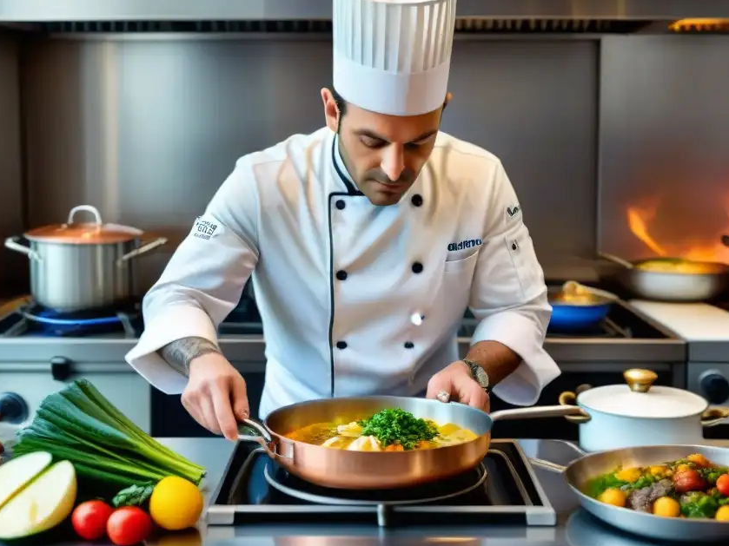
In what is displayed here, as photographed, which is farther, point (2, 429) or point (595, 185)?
point (595, 185)

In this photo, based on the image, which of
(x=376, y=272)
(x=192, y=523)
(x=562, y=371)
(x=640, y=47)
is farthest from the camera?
(x=640, y=47)

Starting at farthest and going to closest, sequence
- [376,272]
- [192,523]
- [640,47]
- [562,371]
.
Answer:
1. [640,47]
2. [562,371]
3. [376,272]
4. [192,523]

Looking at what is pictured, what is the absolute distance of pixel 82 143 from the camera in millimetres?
3833

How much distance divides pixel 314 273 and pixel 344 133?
445mm

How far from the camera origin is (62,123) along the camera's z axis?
12.6ft

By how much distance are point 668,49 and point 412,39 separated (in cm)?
198

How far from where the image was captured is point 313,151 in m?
2.52

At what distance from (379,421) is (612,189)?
2.34 meters

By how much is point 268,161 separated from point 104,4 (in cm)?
115

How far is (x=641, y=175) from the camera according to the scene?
3.79 meters

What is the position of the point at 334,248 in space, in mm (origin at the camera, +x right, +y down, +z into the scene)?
(-71, -59, 2412)

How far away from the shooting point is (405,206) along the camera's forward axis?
7.92 ft

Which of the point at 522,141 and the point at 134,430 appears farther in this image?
the point at 522,141

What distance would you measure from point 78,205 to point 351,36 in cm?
209

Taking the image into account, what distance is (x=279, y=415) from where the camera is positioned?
1.85 meters

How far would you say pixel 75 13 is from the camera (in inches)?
129

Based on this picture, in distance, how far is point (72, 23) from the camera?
12.0ft

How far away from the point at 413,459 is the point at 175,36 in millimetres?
2563

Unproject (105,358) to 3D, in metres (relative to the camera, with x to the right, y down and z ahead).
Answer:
(-0.79, 0.26, 3.08)

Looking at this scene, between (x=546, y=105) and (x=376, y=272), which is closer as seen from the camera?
(x=376, y=272)

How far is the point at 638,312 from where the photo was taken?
11.2 ft

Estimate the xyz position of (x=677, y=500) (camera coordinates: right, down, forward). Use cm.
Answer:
(50, 36, 159)
